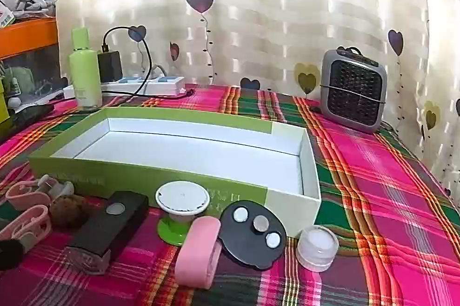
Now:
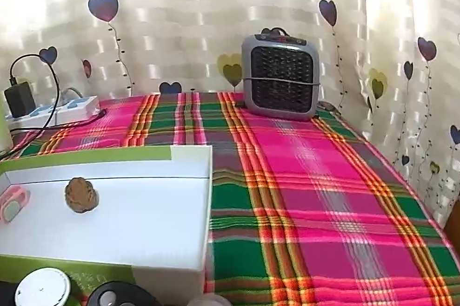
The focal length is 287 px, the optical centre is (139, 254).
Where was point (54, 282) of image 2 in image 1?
[195, 191]
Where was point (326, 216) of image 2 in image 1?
[390, 203]
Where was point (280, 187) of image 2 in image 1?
[354, 175]
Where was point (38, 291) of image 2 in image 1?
[180, 195]
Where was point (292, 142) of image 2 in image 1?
[359, 146]
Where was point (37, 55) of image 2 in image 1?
[129, 29]
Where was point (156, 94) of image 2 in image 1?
[237, 87]
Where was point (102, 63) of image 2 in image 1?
[189, 49]
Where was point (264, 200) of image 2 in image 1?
[343, 181]
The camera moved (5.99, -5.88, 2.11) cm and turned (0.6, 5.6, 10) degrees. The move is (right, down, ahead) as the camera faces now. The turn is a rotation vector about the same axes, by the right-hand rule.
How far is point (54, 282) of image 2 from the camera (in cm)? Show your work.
In image 1: (195, 191)
Lens distortion: small
Without the rotation = (195, 191) rotated by (-0.6, -5.6, -10) degrees = (155, 189)
Disparity in x = 155 - 54 = 101 px
Pixels from centre = 155 - 139 = 16 px
Depth = (focal length * move right - pixels from centre * move ahead) / disparity = (287 * 5.99 - 16 * 2.11) / 101 = (1719.13 - 33.76) / 101 = 1685.37 / 101 = 16.7 cm
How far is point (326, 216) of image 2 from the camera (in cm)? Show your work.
In image 1: (390, 203)
Lens distortion: too large to triangulate
Depth by eye ≈ 20.5 cm
